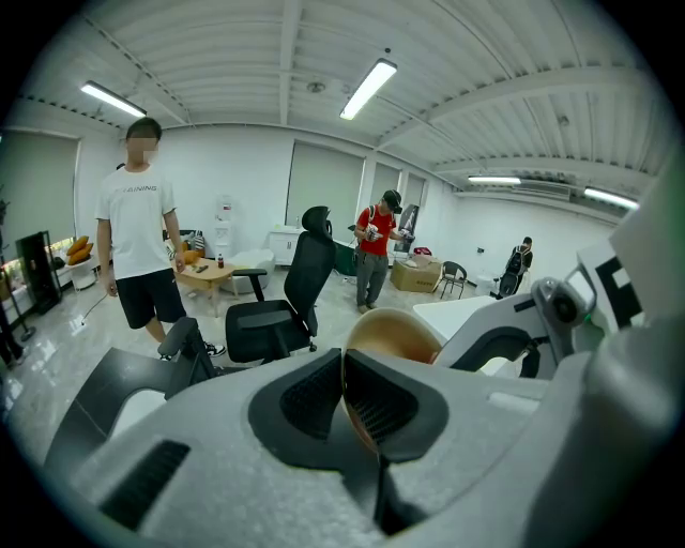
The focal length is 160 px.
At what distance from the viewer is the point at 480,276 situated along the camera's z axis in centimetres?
324.1

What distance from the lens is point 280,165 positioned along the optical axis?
2.675 meters

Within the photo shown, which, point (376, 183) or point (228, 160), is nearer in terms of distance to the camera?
point (228, 160)

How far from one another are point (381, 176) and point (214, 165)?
348.8 cm

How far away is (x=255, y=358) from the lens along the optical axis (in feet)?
2.447

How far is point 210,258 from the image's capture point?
269.1cm

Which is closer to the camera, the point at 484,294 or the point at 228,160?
the point at 228,160

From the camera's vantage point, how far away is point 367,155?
3.138 meters

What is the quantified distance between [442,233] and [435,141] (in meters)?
2.860

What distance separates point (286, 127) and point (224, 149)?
4.046ft

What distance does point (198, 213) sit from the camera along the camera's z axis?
2360mm

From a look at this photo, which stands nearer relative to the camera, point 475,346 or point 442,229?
point 475,346

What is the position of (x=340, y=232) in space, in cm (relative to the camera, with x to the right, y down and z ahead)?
(-3.1, -81.0, 360.5)

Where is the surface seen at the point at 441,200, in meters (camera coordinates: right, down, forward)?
(2.895, -1.982, 4.089)

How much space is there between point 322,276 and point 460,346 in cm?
77.3

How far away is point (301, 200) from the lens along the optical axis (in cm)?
309.7

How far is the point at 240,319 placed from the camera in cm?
60.7
